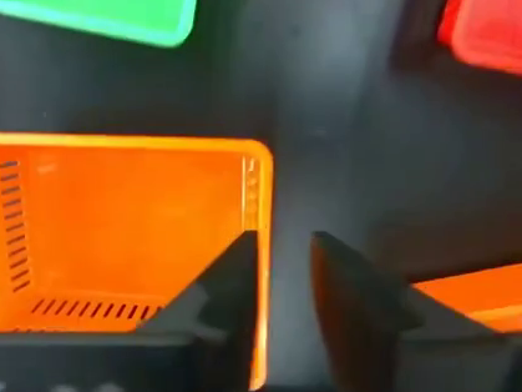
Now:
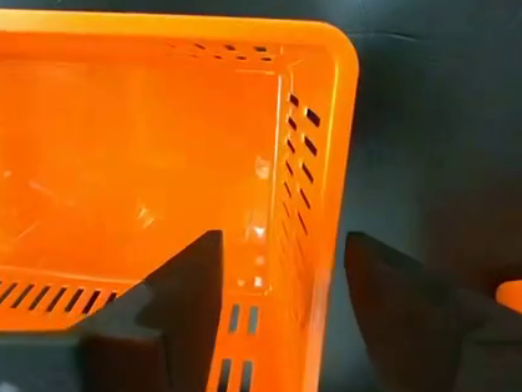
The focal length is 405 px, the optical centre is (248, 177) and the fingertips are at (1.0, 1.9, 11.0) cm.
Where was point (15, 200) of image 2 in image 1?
[68, 245]
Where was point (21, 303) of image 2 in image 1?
[74, 314]
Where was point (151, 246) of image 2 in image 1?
[164, 271]
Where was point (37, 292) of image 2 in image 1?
[83, 305]
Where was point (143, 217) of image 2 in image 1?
[156, 254]
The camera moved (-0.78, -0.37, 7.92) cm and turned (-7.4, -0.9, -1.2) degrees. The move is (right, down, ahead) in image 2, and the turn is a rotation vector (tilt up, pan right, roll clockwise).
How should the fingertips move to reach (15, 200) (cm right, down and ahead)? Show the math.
Same point in image 1: (68, 245)
Lens distortion: small
Without the rotation = (68, 245) rotated by (7.4, 0.9, 1.2) degrees = (77, 188)
Parallax in x = 77 − 15 = 62 px
Pixels from centre = 77 − 248 = -171 px
Depth = (focal length × move right − pixels from centre × move ahead) / parallax = (405 × (-0.78) − (-171) × 7.92) / 62 = (-315.9 − (-1354.32)) / 62 = 1038.42 / 62 = 16.7 cm
Right of the camera ≈ -9.8 cm
Down from the camera ≈ 0.9 cm
From the fingertips = (right, down, depth) − fingertips = (-9.8, 0.9, 16.7) − (1.0, 1.9, 11.0) = (-10.8, -1.0, 5.7) cm
Between the fingers? no
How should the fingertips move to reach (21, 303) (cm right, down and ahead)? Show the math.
Same point in image 1: (74, 314)
Lens distortion: small
Without the rotation = (74, 314) rotated by (7.4, 0.9, 1.2) degrees = (85, 254)
Parallax in x = 85 − 21 = 64 px
Pixels from centre = 85 − 248 = -163 px
Depth = (focal length × move right − pixels from centre × move ahead) / parallax = (405 × (-0.78) − (-163) × 7.92) / 64 = (-315.9 − (-1290.96)) / 64 = 975.06 / 64 = 15.2 cm
Right of the camera = (x − centre x) × depth / focal length = (21 − 248) × 15.2 / 405 = -8.5 cm
Down from the camera = (y − centre y) × depth / focal length = (303 − 177) × 15.2 / 405 = 4.7 cm
From the fingertips = (right, down, depth) − fingertips = (-8.5, 4.7, 15.2) − (1.0, 1.9, 11.0) = (-9.5, 2.8, 4.2) cm
Between the fingers? no
